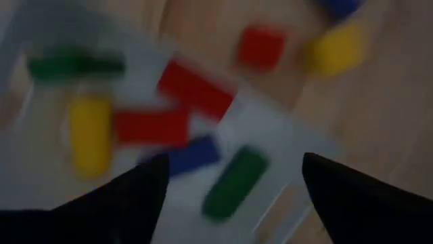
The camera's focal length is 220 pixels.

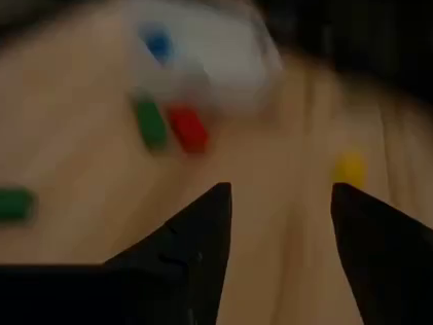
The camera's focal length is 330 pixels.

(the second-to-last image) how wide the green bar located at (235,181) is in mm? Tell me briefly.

Maybe 33 mm.

